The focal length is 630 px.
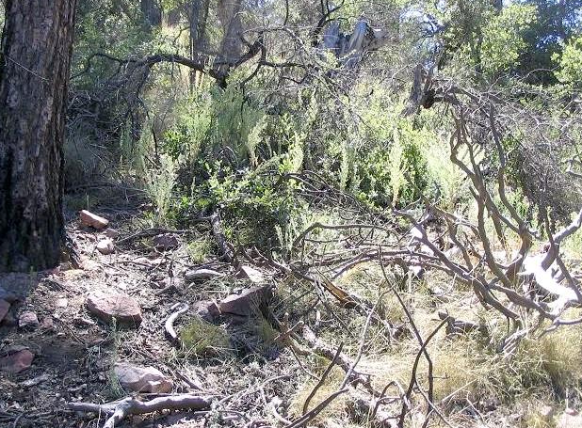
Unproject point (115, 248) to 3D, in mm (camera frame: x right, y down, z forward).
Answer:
(-1109, 220, 3997)

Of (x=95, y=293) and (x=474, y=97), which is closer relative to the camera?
(x=95, y=293)

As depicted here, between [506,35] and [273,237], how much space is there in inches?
470

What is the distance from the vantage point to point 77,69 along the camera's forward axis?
654 centimetres

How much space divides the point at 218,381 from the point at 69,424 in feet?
2.21

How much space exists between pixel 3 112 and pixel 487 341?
2.71 meters

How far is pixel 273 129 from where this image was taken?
5932 millimetres

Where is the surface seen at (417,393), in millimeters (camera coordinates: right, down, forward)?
(528, 750, 2643)

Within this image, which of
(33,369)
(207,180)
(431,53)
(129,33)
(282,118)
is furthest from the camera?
(431,53)

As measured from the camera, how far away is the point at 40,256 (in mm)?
3424

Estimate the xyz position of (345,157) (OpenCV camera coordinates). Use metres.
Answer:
(0.42, -0.44, 4.90)

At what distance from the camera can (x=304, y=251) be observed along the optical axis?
12.8ft

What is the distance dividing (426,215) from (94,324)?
2.16 m

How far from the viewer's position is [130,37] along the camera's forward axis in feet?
24.9

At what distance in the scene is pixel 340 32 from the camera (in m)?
9.85

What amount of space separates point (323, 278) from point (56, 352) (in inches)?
54.4

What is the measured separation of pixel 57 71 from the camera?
3.39 meters

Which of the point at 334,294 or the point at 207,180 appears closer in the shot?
the point at 334,294

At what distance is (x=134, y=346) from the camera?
118 inches

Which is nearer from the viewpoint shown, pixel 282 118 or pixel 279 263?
pixel 279 263

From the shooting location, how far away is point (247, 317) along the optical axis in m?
3.30

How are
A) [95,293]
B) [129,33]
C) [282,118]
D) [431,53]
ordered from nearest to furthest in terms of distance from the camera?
[95,293] < [282,118] < [129,33] < [431,53]

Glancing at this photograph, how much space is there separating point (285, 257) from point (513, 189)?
2.70m
